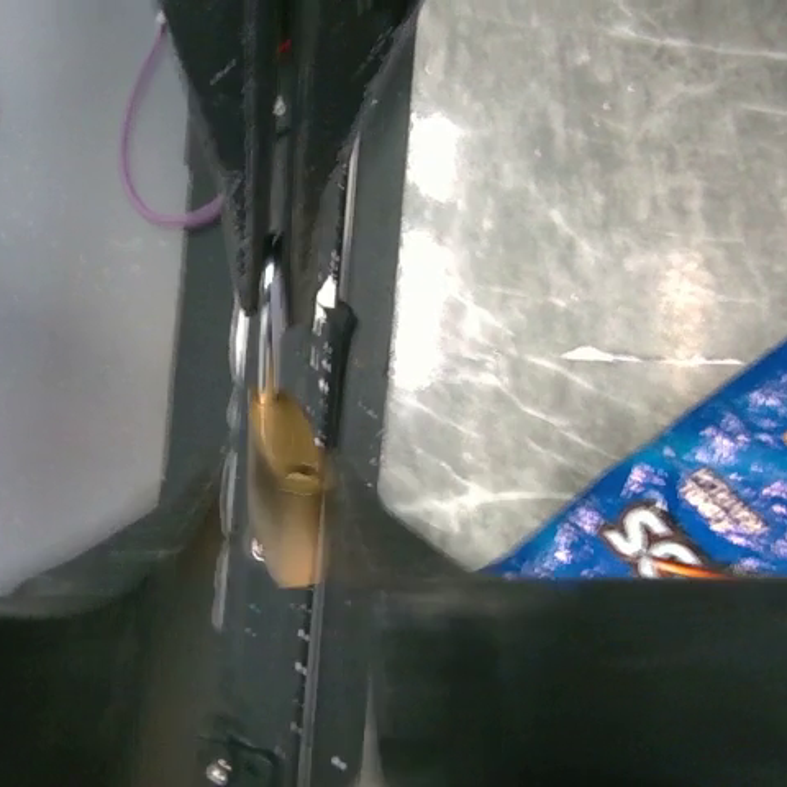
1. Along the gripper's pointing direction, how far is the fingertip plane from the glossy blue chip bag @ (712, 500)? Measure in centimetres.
7.6cm
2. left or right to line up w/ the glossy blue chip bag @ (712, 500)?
right
